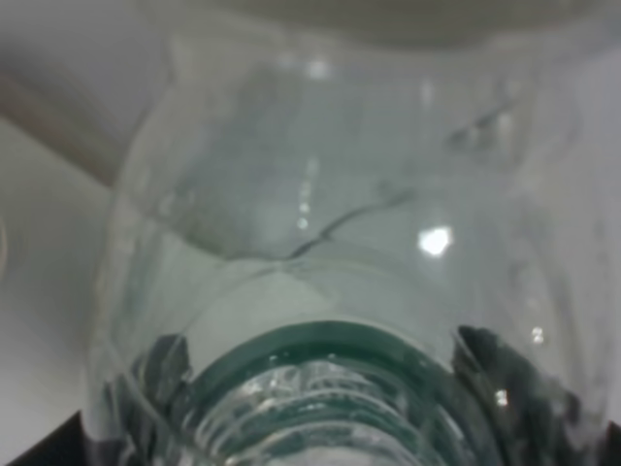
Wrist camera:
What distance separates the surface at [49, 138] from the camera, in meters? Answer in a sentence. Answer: It's roughly 0.350 metres from the lens.
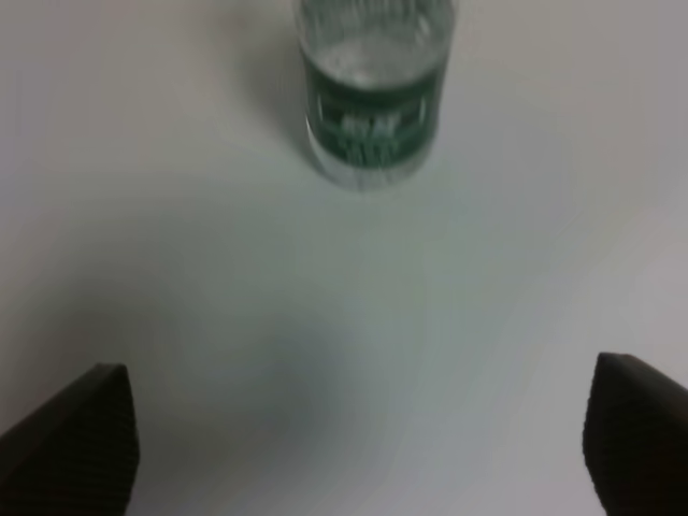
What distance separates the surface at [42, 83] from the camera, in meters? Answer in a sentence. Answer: It's roughly 0.334 metres from the lens.
